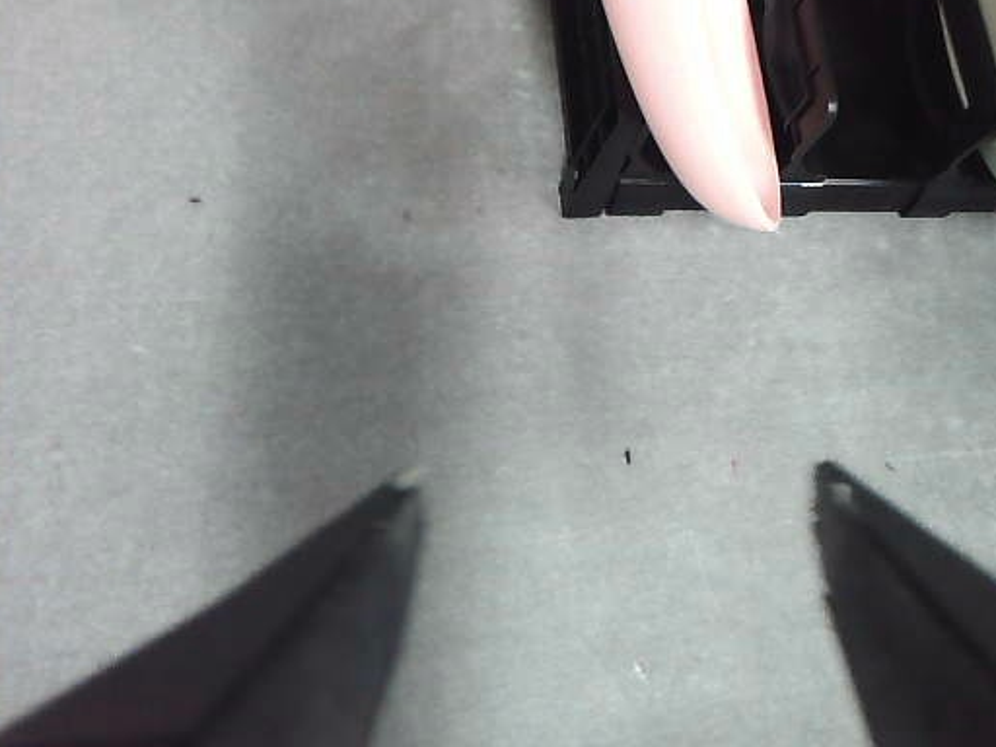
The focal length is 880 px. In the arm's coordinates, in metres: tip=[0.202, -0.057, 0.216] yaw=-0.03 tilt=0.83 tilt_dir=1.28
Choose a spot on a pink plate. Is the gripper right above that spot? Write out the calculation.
Pink plate: pixel (674, 8)
Spot straight below the gripper: (463, 610)
Error right in the image ≈ 0.027 m
Error up in the image ≈ 0.134 m
Image right, in the arm's axes = (cos(yaw), sin(yaw)) = (cos(-0.03), sin(-0.03)) = (1.000, -0.030)
Image up, in the arm's axes = (-sin(yaw), cos(yaw)) = (0.030, 1.000)
Move = error right × image right + error up × image up = 0.027 × (1.000, -0.030) + 0.134 × (0.030, 1.000) = (0.031, 0.133) m
Target = tip + move = (0.202, -0.057) + (0.031, 0.133) = (0.233, 0.076) m
Length of the move = √(0.031² + 0.133²) = 0.137 m
Lined up (within 0.02 m)? 0.137 ≥ 0.02, so no
